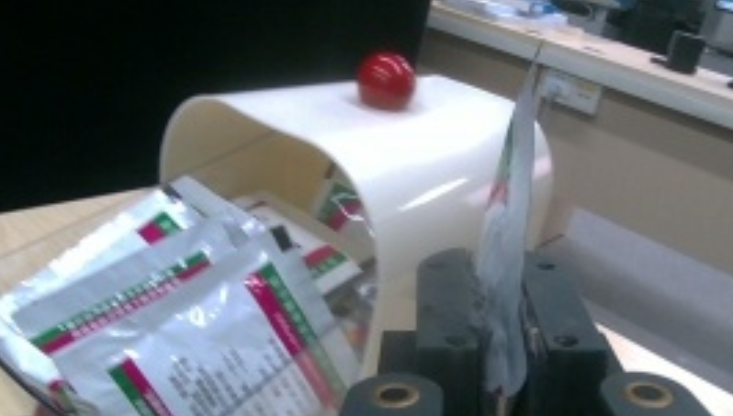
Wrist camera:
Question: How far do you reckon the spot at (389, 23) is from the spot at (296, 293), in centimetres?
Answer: 120.5cm

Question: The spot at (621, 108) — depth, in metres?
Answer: 1.473m

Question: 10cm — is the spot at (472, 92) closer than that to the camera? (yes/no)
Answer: no

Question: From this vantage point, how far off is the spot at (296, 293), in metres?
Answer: 0.219m

